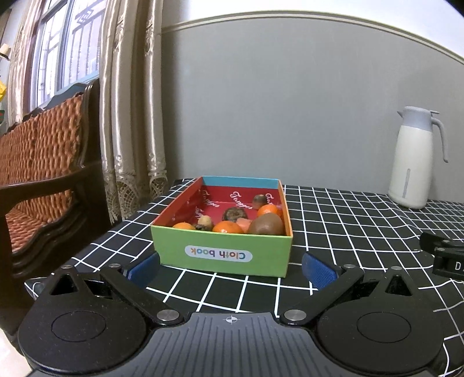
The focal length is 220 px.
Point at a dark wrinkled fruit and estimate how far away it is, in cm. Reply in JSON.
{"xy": [232, 214], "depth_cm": 34.5}
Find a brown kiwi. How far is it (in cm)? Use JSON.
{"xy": [269, 224], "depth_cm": 28.0}
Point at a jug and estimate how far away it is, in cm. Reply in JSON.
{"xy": [413, 164], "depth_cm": 38.8}
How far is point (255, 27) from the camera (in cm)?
49.6
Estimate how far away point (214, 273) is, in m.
0.249
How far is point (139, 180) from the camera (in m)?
0.649
